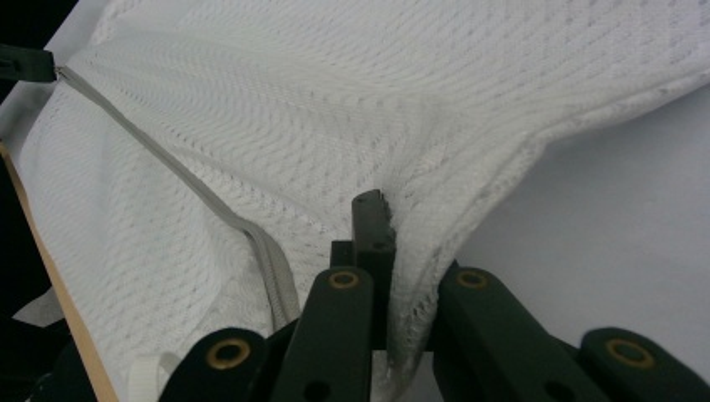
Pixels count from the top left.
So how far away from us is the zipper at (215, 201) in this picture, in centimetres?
17.6cm
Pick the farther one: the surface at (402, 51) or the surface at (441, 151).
The surface at (402, 51)
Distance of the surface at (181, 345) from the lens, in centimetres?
15.2cm
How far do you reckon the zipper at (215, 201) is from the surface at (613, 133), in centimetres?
15.9cm
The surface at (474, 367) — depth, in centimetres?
5.6cm
